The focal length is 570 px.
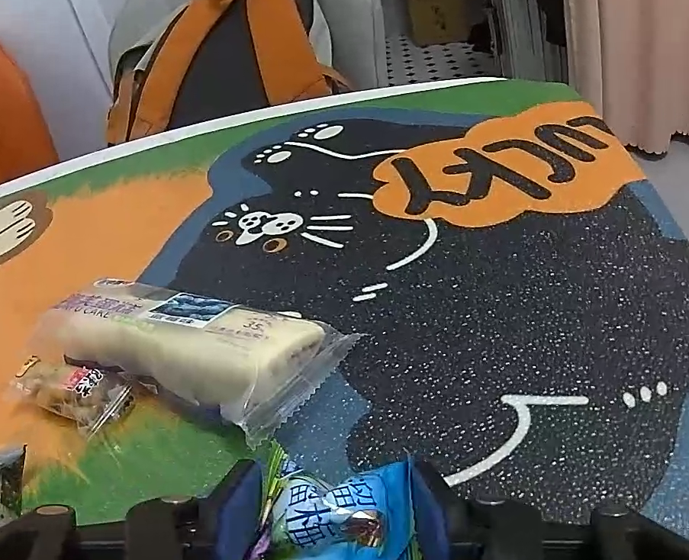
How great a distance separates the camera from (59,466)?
204 mm

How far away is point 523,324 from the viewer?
21.1 centimetres

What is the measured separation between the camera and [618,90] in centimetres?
140.3

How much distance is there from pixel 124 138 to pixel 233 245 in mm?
532

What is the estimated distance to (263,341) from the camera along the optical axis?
192 mm

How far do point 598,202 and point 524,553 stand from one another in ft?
0.74

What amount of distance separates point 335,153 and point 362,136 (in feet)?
0.08

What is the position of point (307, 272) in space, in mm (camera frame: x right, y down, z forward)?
(-17, -3, 264)

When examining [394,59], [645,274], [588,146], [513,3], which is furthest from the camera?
[394,59]

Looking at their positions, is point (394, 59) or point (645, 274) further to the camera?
point (394, 59)

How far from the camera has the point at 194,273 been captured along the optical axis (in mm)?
284

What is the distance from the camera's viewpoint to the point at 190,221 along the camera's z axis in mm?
328

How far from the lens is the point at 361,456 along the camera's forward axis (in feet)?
0.60

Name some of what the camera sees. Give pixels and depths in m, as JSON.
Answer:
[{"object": "cat-print table mat", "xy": [507, 323], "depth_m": 0.213}, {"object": "long cake roll", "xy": [187, 346], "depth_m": 0.195}, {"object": "blue candy packet", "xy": [339, 526], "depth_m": 0.123}]

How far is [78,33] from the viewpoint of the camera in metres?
0.95

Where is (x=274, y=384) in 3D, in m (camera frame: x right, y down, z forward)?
(-0.022, 0.033, 0.179)

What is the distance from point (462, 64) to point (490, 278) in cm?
234.9

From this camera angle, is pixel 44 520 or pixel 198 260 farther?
pixel 198 260
